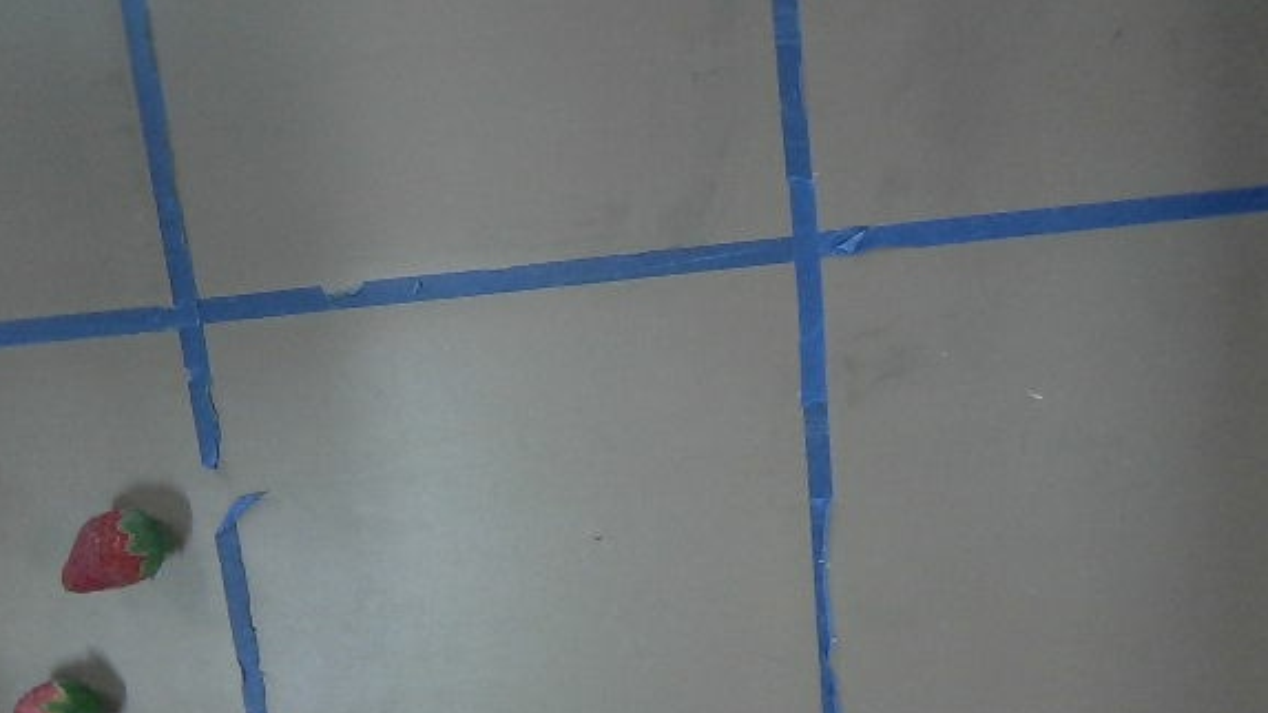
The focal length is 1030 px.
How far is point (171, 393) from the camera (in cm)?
41.0
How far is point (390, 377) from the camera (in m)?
0.410
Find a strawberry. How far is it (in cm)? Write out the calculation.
Location: (118, 552)
Endpoints: (110, 513), (121, 585)
Apparent size = √((121 − 110)² + (585 − 513)²) = 73 px
True size ≈ 2.8 cm
Depth = focal length × true size / apparent size = 1030 × 2.8 / 73 = 39.5 cm
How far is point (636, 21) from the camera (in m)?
0.383
